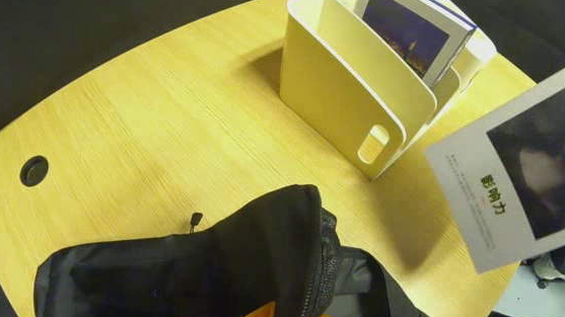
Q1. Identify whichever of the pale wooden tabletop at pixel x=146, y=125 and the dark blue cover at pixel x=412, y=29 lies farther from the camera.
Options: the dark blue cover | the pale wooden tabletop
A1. the pale wooden tabletop

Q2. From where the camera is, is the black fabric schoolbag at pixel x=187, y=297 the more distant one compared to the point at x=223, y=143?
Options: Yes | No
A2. No

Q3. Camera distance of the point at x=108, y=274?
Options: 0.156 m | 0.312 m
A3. 0.312 m

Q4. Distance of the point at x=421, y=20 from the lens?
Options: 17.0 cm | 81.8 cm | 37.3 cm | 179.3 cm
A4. 37.3 cm

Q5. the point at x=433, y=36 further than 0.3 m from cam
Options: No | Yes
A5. Yes

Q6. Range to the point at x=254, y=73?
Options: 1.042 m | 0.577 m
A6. 0.577 m

